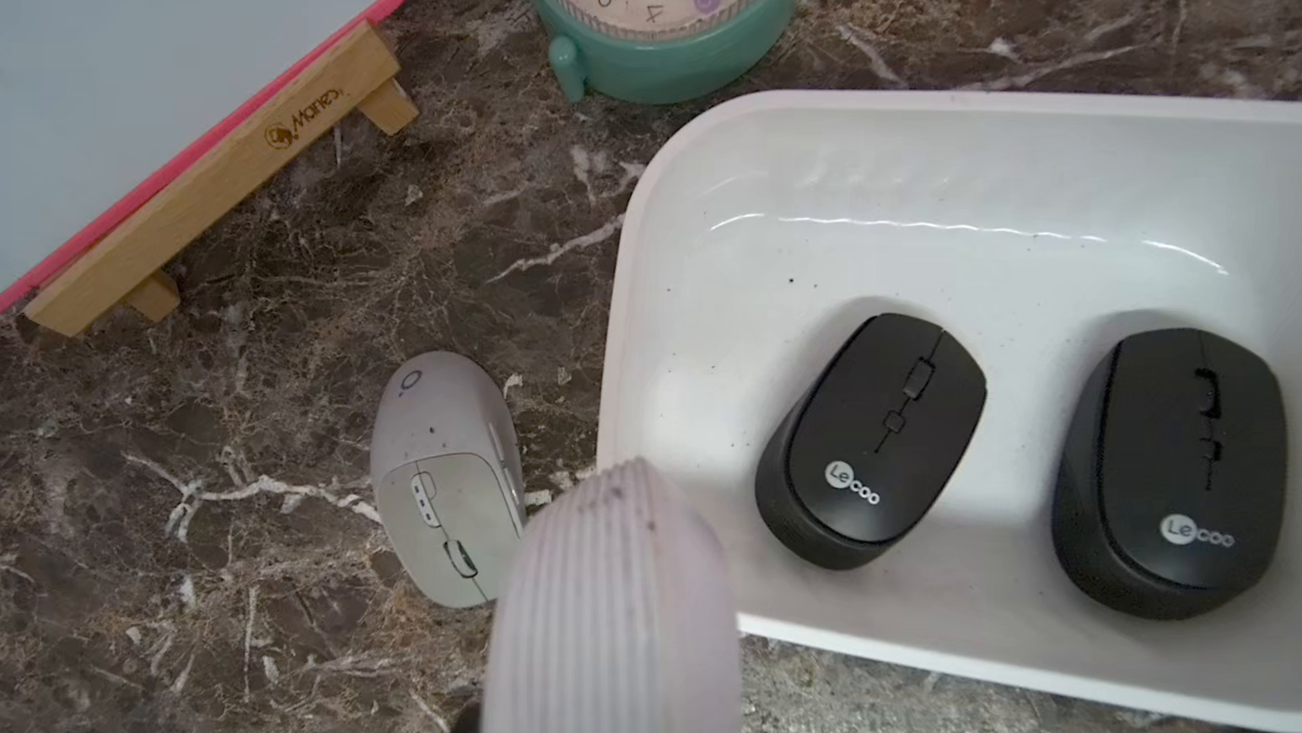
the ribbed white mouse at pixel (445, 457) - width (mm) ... 62
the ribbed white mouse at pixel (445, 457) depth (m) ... 0.229
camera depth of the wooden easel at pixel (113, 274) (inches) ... 9.6
